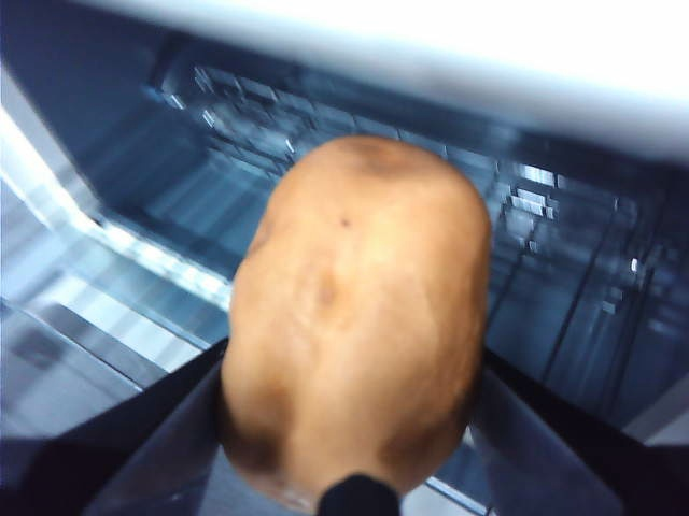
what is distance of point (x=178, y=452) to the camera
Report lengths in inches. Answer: Depth: 3.7 in.
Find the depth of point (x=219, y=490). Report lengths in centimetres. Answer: 21.4 cm from the camera.
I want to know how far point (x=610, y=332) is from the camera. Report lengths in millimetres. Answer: It's about 211 mm away.
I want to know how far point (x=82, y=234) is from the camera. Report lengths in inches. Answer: 9.8 in, roughly.
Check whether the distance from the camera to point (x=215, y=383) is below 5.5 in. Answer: Yes.
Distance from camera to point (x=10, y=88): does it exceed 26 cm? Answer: No.
